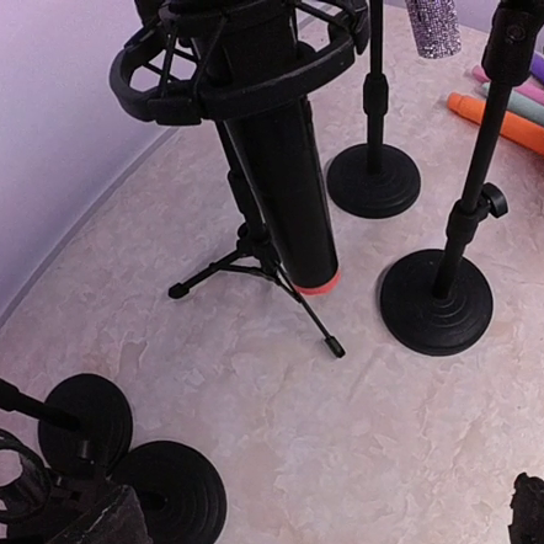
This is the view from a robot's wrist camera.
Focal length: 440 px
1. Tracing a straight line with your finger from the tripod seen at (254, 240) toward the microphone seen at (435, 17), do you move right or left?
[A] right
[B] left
[A] right
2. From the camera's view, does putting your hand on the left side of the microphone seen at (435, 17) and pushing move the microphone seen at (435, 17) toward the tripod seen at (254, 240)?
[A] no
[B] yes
[A] no
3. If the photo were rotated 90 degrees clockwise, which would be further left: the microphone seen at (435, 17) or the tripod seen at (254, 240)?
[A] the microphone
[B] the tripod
[B] the tripod
